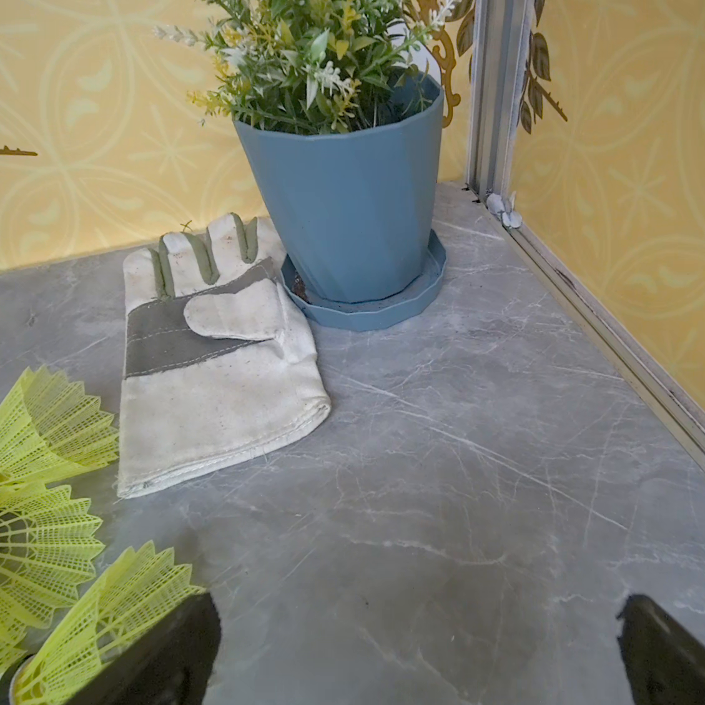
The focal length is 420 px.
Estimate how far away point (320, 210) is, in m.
0.265
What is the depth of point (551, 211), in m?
0.442
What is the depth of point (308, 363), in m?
0.296
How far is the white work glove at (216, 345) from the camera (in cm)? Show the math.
Physical size ≈ 13.1 cm
Edges: (124, 374), (303, 318)
Size in pixels = √((303 - 124)² + (374 - 318)²) = 188 px
Depth = focal length × physical size / size in pixels = 420 × 13.1 / 188 = 29.3 cm
